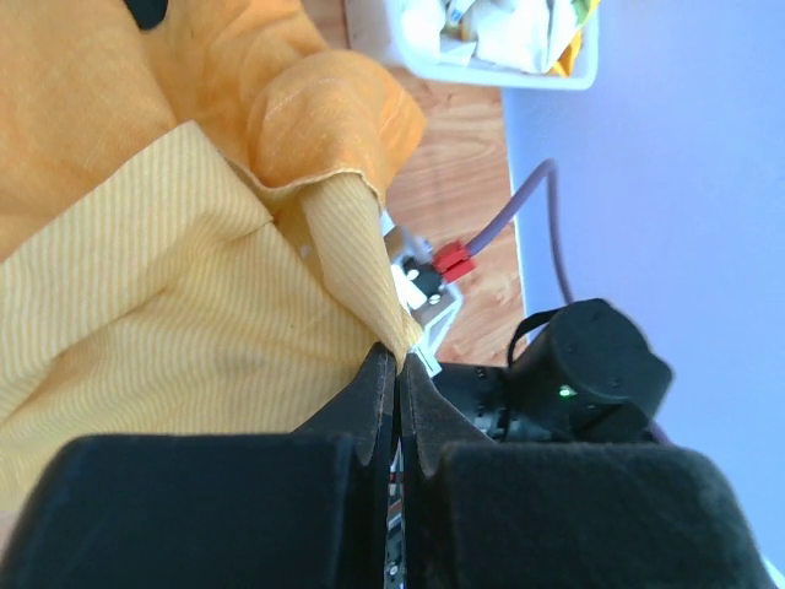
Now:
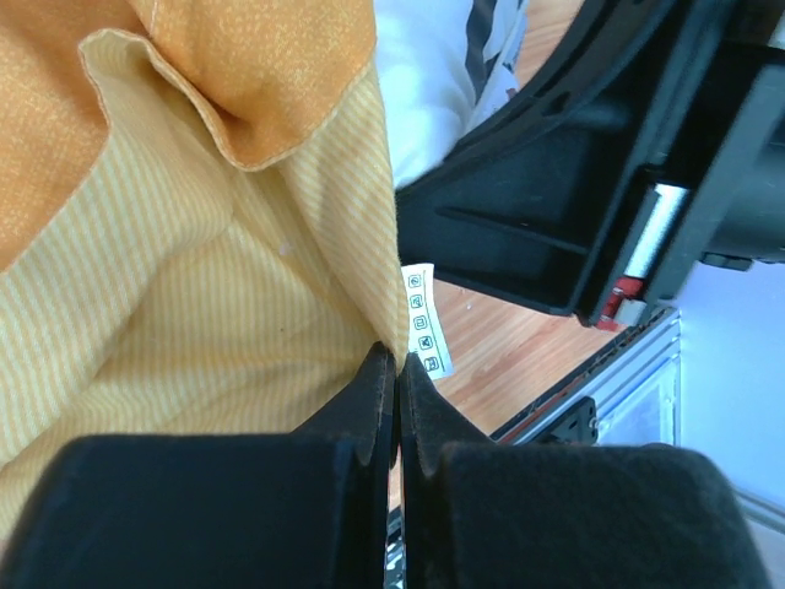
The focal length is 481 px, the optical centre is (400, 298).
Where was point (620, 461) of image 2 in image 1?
on the gripper
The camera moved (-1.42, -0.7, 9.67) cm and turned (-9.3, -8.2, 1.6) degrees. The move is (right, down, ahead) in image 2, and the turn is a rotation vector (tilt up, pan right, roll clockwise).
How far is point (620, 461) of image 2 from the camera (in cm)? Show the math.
In image 1: it moves with the camera, so can't triangulate
Depth by eye ≈ 3.4 cm
